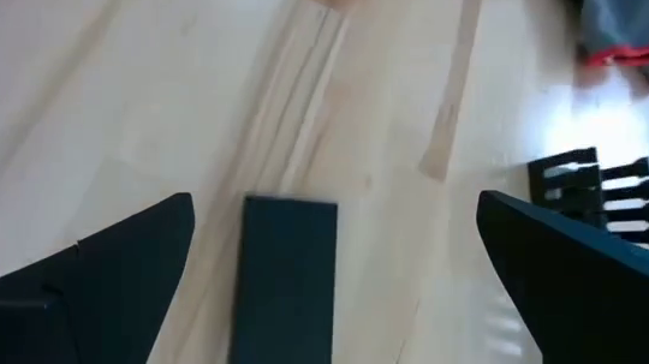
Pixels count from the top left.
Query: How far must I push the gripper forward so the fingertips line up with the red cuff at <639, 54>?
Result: 212 mm
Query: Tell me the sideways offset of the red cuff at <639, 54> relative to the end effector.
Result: 243 mm right
